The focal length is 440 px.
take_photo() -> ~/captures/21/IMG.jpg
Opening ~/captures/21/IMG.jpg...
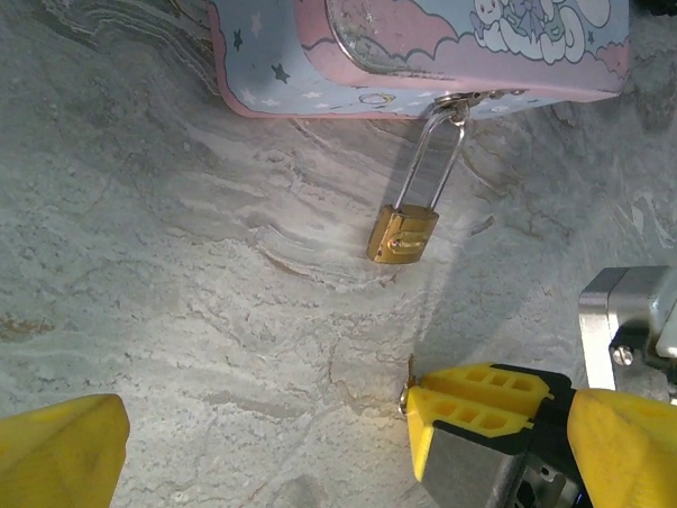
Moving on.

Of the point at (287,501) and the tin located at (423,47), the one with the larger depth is the point at (287,501).
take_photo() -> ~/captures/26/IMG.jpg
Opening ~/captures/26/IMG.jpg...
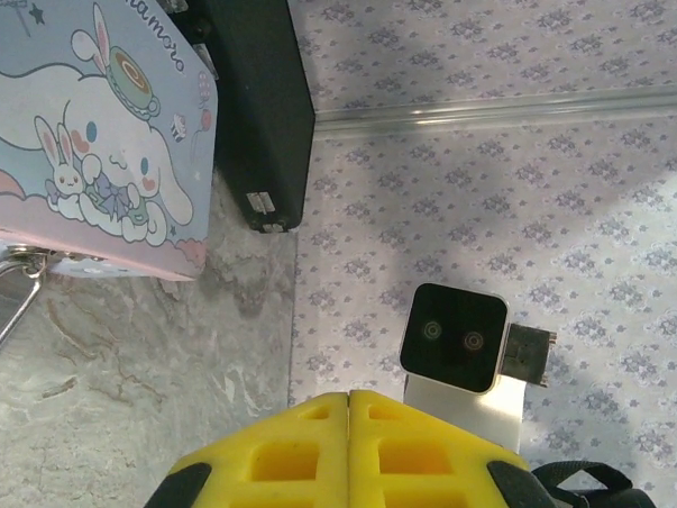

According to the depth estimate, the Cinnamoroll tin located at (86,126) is 6.5 inches from the camera.
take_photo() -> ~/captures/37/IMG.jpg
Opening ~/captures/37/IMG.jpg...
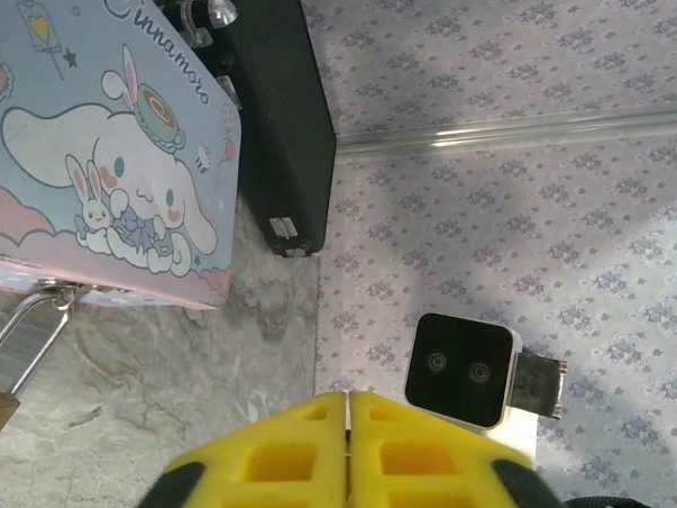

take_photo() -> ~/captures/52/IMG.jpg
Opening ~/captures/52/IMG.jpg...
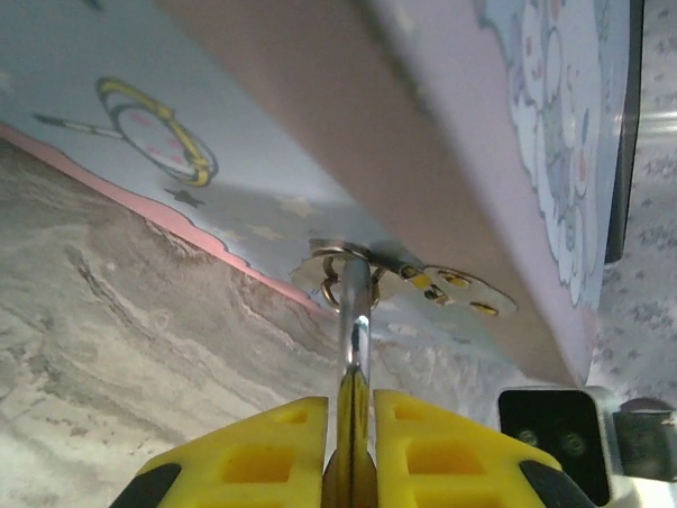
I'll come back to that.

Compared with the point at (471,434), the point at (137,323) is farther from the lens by 0.9 inches.
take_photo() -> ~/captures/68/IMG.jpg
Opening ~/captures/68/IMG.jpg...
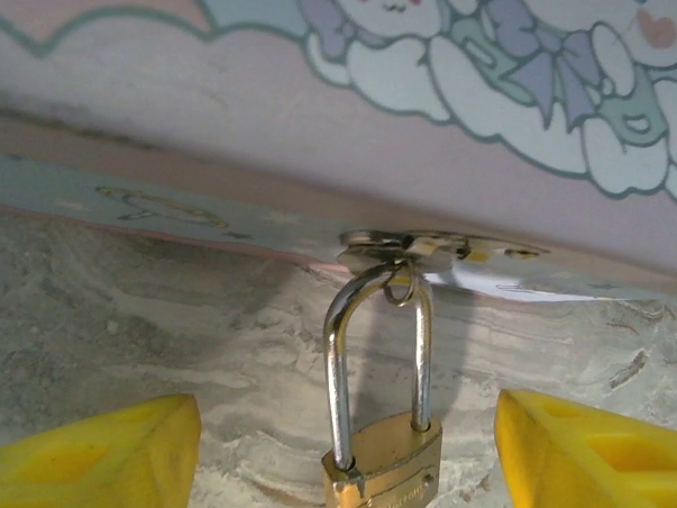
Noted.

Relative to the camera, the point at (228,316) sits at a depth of 4.3 inches.
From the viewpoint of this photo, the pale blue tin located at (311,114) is 1.7 inches away.
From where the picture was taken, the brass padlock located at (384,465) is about 3.9 inches away.
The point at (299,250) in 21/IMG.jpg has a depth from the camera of 7.4 inches.
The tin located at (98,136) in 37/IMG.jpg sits 6.3 inches from the camera.
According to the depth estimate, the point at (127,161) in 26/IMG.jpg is 7.4 inches from the camera.
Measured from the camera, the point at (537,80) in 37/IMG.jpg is 29.5 inches away.
